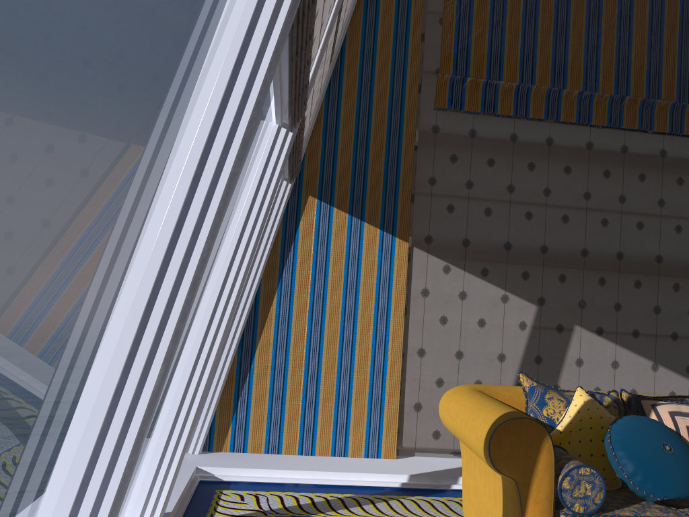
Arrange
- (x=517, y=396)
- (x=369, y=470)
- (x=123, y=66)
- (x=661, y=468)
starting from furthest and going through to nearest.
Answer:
(x=123, y=66)
(x=369, y=470)
(x=517, y=396)
(x=661, y=468)

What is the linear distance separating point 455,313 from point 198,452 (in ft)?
7.29

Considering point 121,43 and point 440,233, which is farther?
point 121,43

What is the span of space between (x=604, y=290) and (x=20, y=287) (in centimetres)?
2028

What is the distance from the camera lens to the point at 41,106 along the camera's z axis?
21.1 meters

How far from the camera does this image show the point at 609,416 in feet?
10.00

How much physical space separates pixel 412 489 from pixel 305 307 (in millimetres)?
1532

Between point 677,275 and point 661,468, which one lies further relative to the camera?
point 677,275

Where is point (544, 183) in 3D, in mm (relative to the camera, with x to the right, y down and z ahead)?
(1541, -672, 4928)

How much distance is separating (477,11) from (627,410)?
3234mm

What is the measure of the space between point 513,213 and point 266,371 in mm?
2344

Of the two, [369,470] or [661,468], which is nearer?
[661,468]

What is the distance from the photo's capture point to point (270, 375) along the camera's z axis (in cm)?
456

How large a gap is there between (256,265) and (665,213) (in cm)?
344

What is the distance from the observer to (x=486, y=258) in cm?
484

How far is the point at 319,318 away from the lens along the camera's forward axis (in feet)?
15.2

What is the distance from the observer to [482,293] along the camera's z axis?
482cm

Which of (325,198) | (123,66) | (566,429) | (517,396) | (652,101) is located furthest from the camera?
(123,66)

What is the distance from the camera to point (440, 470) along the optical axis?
4.41 metres

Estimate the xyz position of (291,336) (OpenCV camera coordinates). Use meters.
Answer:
(-0.51, 0.55, 4.59)

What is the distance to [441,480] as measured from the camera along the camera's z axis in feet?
14.0

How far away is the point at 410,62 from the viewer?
4.82 metres

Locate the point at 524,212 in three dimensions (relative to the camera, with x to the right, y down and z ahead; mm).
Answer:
(1371, -430, 4896)
